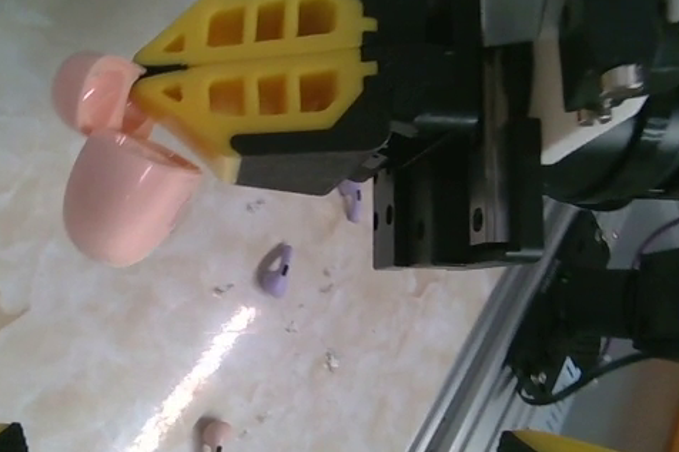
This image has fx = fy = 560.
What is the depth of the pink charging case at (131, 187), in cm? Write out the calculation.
Actual size ≈ 5.1 cm
Opposite edges: (119, 58), (138, 260)
Apparent size = √((138 - 119)² + (260 - 58)²) = 203 px
Depth = focal length · actual size / apparent size = 560 · 5.1 / 203 = 14.1 cm
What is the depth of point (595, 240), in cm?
56.1
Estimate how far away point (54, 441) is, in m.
0.264
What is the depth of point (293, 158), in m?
0.141
